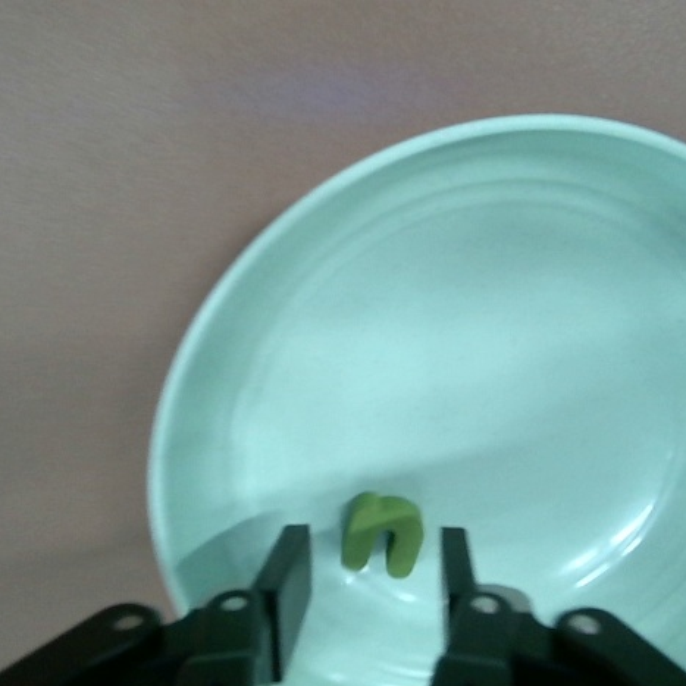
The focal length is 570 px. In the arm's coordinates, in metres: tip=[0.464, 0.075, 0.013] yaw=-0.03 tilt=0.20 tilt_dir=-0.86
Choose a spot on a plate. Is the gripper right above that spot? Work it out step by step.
Plate: pixel (558, 325)
Spot straight below the gripper: (374, 543)
Error right in the image ~ 0.056 m
Error up in the image ~ 0.065 m
Image right, in the arm's axes = (cos(yaw), sin(yaw)) = (cos(-0.03), sin(-0.03)) = (1.000, -0.030)
Image up, in the arm's axes = (-sin(yaw), cos(yaw)) = (0.030, 1.000)
Move = error right * image right + error up * image up = 0.056 * (1.000, -0.030) + 0.065 * (0.030, 1.000) = (0.058, 0.063) m
Goal = tip + move = (0.464, 0.075) + (0.058, 0.063) = (0.522, 0.138) m
Distance to move = sqrt(0.058**2 + 0.063**2) = 0.086 m
Lined up (within 0.02 m)? 0.086 >= 0.02, so no
